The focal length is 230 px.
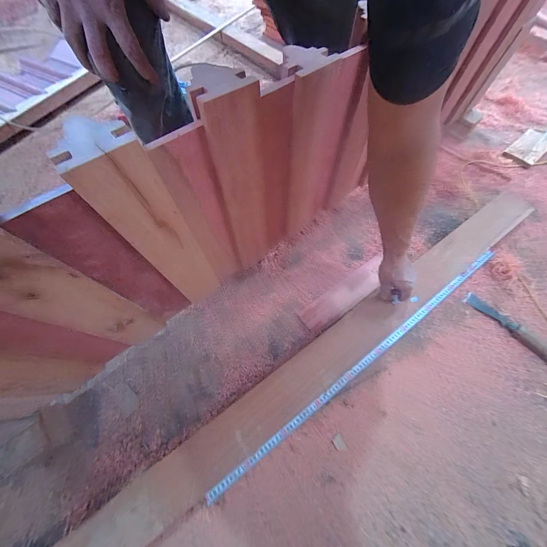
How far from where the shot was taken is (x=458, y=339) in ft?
2.051

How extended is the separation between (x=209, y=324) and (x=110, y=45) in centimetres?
55.1

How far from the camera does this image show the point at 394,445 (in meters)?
0.532

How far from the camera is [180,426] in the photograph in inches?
21.13

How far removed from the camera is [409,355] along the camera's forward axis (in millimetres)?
601

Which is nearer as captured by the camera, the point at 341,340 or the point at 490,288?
the point at 341,340

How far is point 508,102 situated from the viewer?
0.987 metres

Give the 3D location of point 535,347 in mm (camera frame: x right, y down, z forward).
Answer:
(677, 192, 602)

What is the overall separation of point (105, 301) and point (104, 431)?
0.399 meters

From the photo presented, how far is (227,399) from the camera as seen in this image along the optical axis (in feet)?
1.829

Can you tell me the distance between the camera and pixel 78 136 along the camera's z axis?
22.3cm

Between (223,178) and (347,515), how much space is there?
0.692 metres

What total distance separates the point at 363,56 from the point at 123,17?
1.079 feet

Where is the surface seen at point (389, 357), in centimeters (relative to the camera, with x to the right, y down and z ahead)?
(29.9, 21.5, 60.0)

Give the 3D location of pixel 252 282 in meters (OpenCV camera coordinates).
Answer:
(-0.062, 0.026, 0.678)

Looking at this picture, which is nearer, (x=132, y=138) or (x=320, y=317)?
(x=132, y=138)

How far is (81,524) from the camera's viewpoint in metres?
0.463

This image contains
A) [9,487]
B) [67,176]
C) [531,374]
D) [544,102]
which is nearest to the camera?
[67,176]

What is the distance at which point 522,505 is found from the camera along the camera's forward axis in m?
0.491

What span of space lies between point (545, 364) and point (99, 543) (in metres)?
1.049

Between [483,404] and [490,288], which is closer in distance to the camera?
[483,404]

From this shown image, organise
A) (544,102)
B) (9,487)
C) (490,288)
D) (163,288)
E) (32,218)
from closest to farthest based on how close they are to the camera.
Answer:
1. (32,218)
2. (163,288)
3. (9,487)
4. (490,288)
5. (544,102)

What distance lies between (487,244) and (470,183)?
266mm
